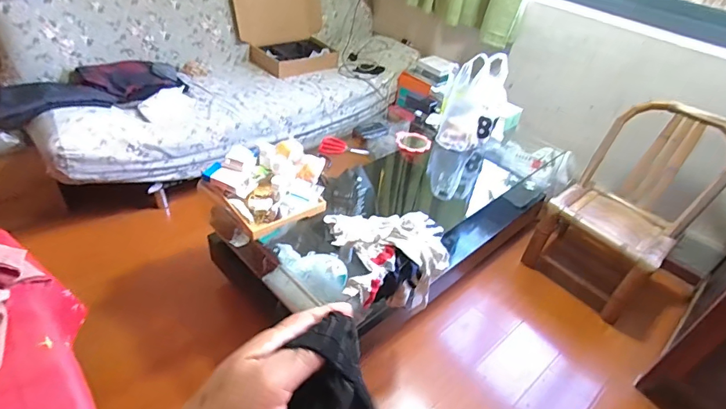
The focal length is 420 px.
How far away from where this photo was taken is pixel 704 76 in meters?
1.62

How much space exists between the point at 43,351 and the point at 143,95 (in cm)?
130.6

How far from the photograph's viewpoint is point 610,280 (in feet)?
5.16

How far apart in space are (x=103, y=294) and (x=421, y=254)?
1165 millimetres

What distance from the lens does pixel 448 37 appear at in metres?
2.48

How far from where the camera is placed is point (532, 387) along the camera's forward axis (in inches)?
54.00

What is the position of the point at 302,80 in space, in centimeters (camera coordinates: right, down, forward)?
(-30.8, -63.5, 217.2)

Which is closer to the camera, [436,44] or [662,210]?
[662,210]

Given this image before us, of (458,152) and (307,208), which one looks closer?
(307,208)

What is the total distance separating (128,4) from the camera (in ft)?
6.12

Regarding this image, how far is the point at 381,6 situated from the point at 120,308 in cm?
219.9

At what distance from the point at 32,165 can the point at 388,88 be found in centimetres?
166.1

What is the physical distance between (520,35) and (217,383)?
2230mm

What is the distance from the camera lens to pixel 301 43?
248.3 cm

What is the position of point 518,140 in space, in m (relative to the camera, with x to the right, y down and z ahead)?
(0.812, -0.331, 2.208)

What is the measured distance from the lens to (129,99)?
172.7 centimetres

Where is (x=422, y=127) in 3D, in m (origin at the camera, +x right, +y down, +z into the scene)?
(0.273, -0.353, 1.947)

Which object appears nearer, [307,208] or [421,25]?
[307,208]

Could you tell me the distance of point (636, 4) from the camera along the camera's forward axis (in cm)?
187.1

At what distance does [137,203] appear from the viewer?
1.74 meters

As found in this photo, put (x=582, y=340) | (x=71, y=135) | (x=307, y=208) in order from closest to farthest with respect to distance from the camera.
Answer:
1. (x=307, y=208)
2. (x=71, y=135)
3. (x=582, y=340)

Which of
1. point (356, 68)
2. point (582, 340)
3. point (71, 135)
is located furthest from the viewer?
point (356, 68)

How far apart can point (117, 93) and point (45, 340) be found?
1.25 metres
